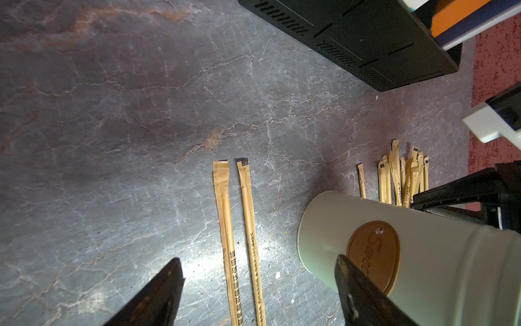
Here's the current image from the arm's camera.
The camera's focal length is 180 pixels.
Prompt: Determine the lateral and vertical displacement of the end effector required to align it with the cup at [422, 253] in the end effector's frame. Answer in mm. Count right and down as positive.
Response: 116, 24

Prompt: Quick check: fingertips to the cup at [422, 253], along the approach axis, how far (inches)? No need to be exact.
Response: 1

